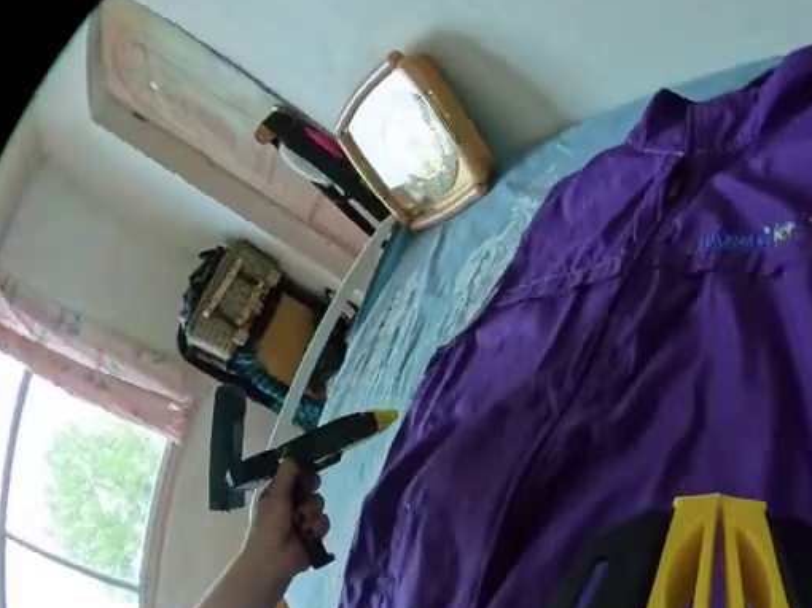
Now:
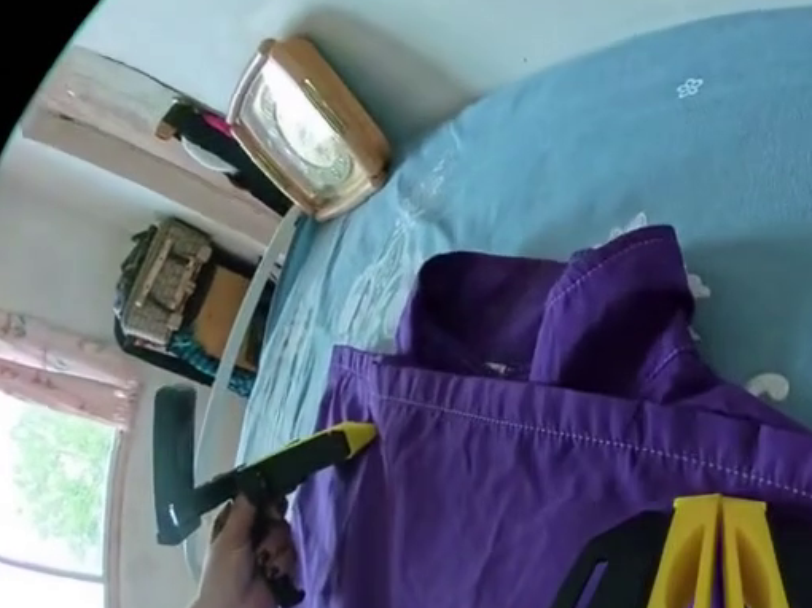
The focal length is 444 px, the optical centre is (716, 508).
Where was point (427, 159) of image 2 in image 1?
[534, 167]
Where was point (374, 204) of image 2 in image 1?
[480, 205]
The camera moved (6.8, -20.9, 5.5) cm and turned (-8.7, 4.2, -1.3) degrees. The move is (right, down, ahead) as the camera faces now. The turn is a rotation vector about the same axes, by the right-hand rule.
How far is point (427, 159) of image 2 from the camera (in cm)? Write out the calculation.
In image 1: (534, 167)
Lens distortion: too large to triangulate
Depth by eye: about 45.3 cm
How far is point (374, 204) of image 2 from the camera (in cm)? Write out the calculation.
In image 1: (480, 205)
Lens distortion: too large to triangulate
Depth by eye: about 51.5 cm
